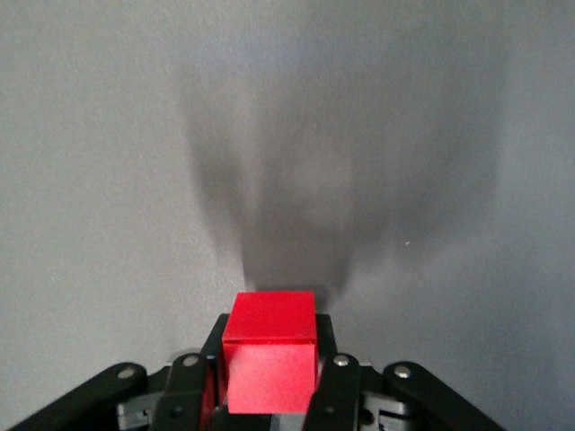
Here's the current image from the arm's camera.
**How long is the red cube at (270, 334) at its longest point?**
Approximately 0.049 metres

